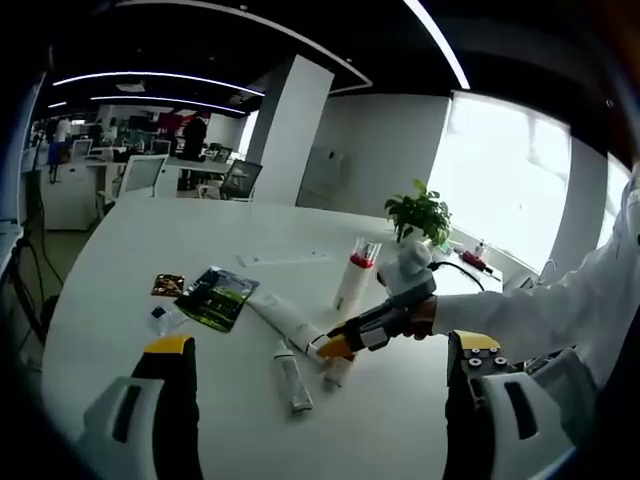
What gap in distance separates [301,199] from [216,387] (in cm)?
413.6

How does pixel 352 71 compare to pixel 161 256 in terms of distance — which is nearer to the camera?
pixel 161 256

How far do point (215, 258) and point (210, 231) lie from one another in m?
0.17

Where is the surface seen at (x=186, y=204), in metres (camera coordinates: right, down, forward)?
(-0.581, -0.151, 0.748)

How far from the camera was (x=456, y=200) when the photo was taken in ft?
7.11

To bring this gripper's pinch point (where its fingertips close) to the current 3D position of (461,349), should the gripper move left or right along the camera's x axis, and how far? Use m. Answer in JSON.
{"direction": "right", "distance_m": 0.069}

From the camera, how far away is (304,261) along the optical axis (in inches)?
23.32

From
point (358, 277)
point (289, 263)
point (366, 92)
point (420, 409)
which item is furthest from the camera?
point (366, 92)

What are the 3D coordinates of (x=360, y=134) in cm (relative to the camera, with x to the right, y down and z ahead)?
(60.3, -174.3, 313.9)

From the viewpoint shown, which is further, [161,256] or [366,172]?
[366,172]

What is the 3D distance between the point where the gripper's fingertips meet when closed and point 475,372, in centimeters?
9.4

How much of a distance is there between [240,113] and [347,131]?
396.1cm

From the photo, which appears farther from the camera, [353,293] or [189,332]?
[353,293]

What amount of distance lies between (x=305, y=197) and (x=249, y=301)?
386.8 cm

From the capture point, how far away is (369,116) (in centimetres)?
300.0

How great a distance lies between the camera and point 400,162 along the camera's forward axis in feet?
8.69

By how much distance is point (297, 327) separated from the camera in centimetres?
30.9

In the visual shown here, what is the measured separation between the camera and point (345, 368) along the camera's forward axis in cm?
26.6

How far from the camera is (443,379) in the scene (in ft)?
0.90

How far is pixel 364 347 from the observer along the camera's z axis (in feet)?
0.79

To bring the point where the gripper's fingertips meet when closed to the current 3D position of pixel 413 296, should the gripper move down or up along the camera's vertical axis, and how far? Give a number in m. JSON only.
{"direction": "down", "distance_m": 0.022}

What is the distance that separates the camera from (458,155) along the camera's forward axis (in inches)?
82.22

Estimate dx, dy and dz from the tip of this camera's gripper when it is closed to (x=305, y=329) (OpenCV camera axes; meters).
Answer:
(-0.026, 0.088, 0.182)

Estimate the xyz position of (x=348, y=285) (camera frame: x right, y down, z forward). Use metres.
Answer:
(0.045, 0.084, 0.383)

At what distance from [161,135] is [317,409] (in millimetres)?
5308

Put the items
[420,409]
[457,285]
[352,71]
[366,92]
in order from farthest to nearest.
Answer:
[366,92]
[352,71]
[457,285]
[420,409]

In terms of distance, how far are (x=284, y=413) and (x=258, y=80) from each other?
5.38 metres
